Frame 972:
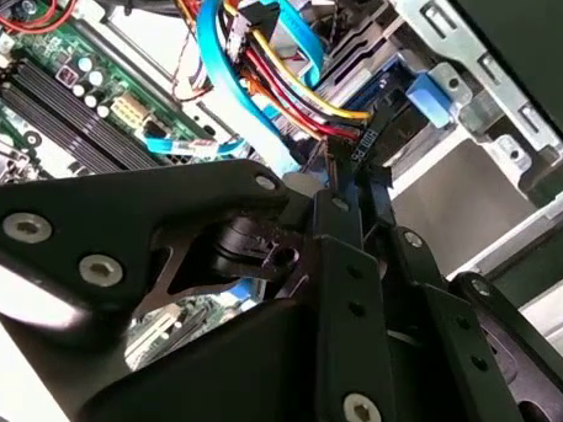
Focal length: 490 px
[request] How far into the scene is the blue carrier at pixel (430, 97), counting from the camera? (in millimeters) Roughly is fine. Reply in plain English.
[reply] The z-distance from the camera to the blue carrier at pixel (430, 97) is 160 mm.
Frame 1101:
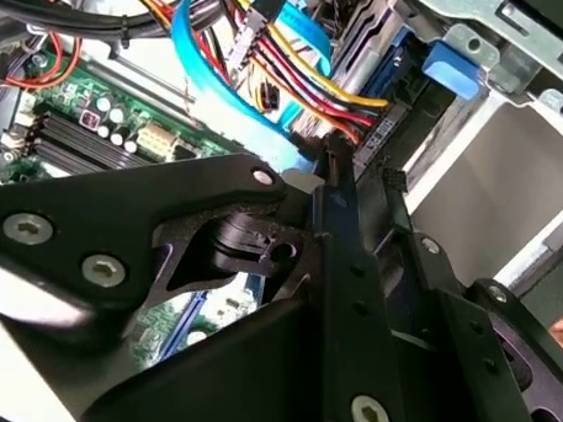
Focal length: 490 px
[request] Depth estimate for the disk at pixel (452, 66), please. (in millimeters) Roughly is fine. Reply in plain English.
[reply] The disk at pixel (452, 66) appears at a camera distance of 137 mm.
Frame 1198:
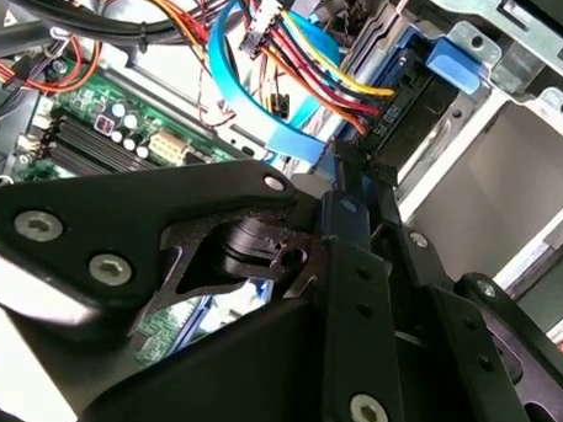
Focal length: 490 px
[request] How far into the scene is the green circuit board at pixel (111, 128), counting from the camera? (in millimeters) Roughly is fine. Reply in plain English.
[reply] In camera coordinates, the green circuit board at pixel (111, 128) has a depth of 320 mm.
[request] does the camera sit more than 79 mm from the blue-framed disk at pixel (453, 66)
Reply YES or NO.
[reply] YES
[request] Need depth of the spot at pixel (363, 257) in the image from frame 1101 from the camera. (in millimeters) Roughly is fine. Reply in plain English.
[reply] Judging by eye, the spot at pixel (363, 257) in the image from frame 1101 is 98 mm from the camera.
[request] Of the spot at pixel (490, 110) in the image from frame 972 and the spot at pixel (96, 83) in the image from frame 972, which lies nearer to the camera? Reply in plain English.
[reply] From the camera's viewpoint, the closer of the spot at pixel (490, 110) in the image from frame 972 and the spot at pixel (96, 83) in the image from frame 972 is the spot at pixel (490, 110) in the image from frame 972.
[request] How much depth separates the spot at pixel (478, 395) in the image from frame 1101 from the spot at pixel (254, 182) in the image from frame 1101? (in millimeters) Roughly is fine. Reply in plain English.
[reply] Measured from the camera, the spot at pixel (254, 182) in the image from frame 1101 sits behind the spot at pixel (478, 395) in the image from frame 1101 by 36 mm.
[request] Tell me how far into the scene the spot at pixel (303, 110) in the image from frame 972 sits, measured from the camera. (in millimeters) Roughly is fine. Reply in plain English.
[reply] The depth at the spot at pixel (303, 110) in the image from frame 972 is 162 mm.
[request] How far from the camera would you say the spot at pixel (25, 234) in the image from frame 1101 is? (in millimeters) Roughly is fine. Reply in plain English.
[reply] Seen from the camera, the spot at pixel (25, 234) in the image from frame 1101 lies at a depth of 71 mm.
